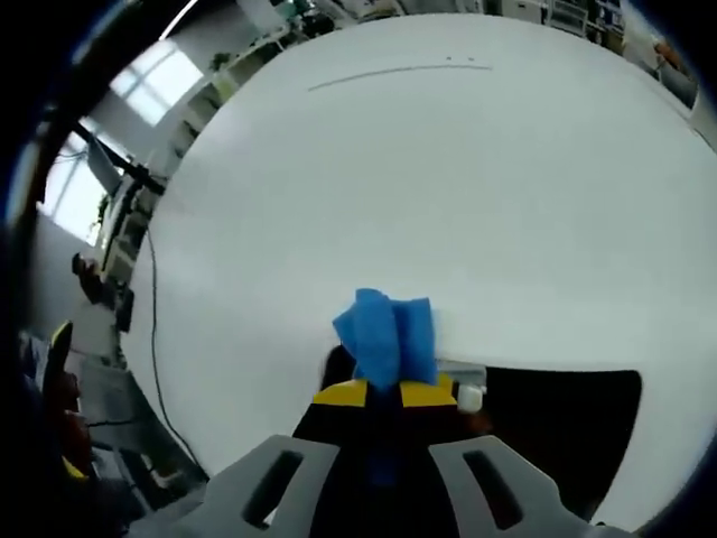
In terms of distance from the camera, does point <560, 232> exceed point <342, 130>? Reply YES or NO. NO.
In terms of distance from the camera, does point <469, 123> exceed point <525, 339>? Reply YES or NO. YES.
In terms of distance from the camera, does point <546, 314> exceed point <531, 160>? Reply YES or NO. NO.
What is the distance between the camera and point <431, 287>? 14.7 cm.
